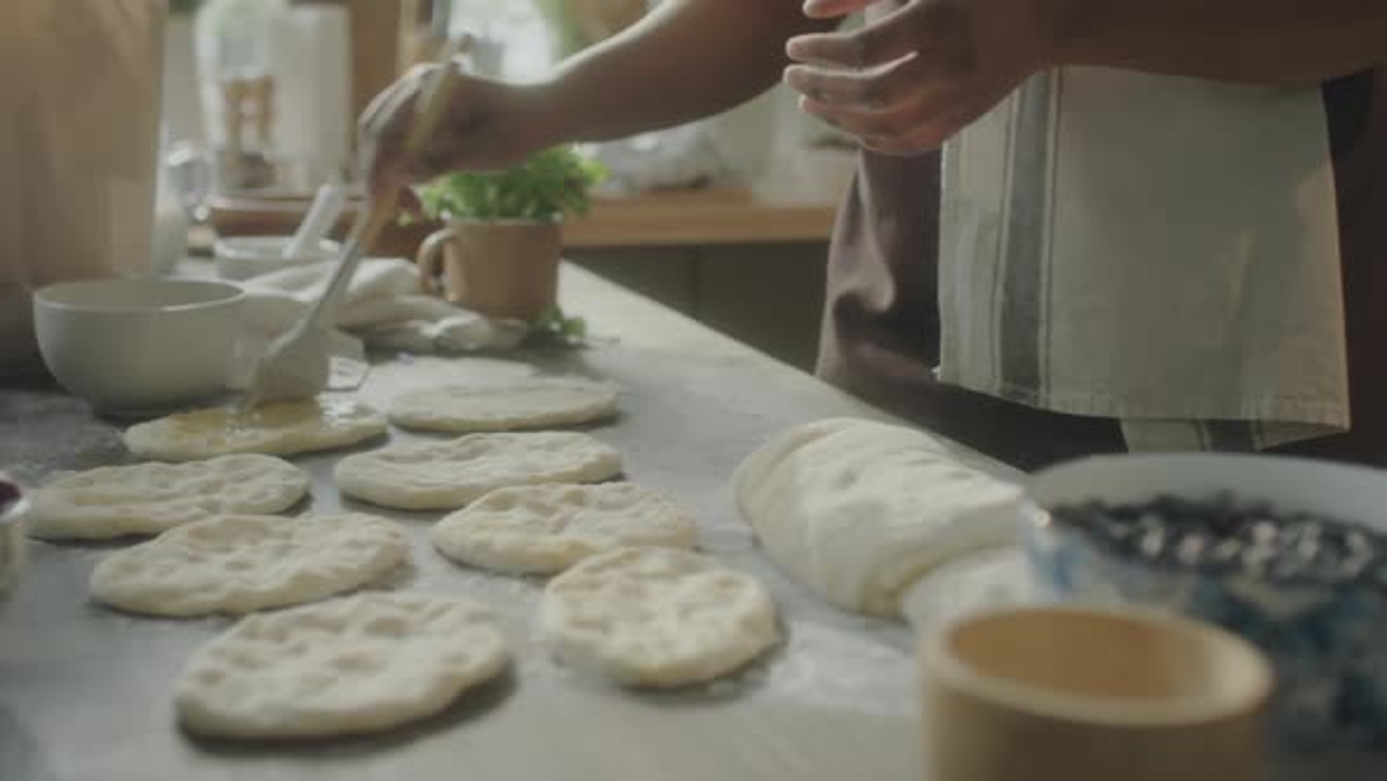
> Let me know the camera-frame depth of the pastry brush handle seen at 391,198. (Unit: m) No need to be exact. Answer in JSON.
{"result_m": 1.62}
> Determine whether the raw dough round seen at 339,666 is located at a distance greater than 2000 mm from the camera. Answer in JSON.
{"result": false}
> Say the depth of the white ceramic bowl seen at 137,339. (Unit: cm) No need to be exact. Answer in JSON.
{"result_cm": 144}
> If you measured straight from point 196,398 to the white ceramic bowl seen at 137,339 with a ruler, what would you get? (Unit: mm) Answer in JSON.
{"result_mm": 65}
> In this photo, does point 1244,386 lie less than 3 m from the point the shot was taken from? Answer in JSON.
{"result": true}
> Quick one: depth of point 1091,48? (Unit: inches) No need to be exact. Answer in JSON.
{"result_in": 52}
